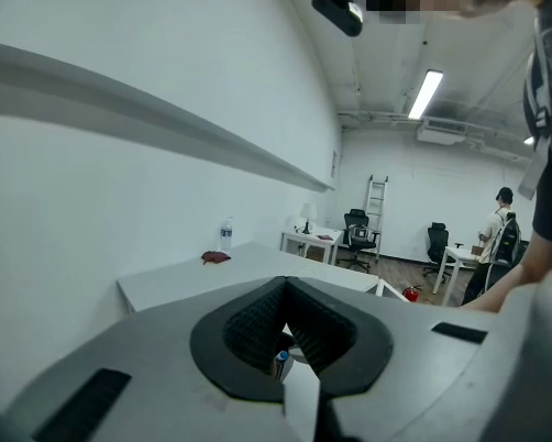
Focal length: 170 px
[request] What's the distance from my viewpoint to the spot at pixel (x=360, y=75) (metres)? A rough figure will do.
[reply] 1.8
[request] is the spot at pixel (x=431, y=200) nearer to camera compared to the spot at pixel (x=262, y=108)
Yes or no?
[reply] No.
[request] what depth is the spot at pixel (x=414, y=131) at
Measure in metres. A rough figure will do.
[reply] 3.0
